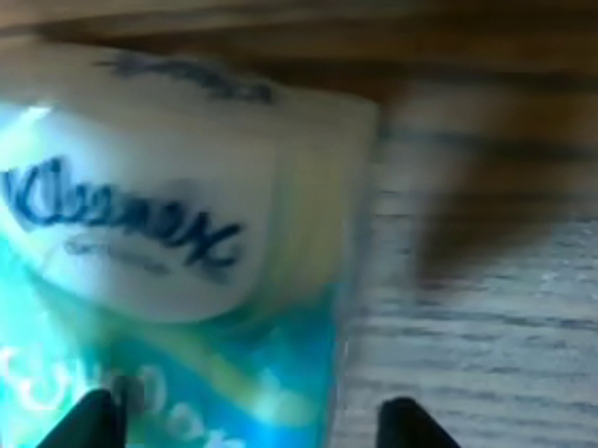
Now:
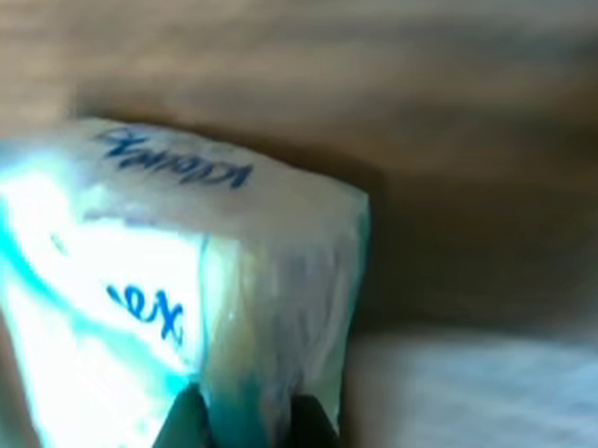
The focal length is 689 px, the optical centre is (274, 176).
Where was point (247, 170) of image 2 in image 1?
moved
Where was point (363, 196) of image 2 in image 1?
moved
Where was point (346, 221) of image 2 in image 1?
moved
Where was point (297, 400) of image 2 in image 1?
on the gripper
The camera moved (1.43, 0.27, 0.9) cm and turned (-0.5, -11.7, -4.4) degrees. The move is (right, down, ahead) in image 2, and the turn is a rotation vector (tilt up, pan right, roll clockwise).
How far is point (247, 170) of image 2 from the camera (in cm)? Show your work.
In image 1: it moved, so can't triangulate
Depth: about 9.5 cm
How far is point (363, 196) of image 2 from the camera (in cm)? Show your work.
In image 1: it moved, so can't triangulate
Depth: about 9.1 cm
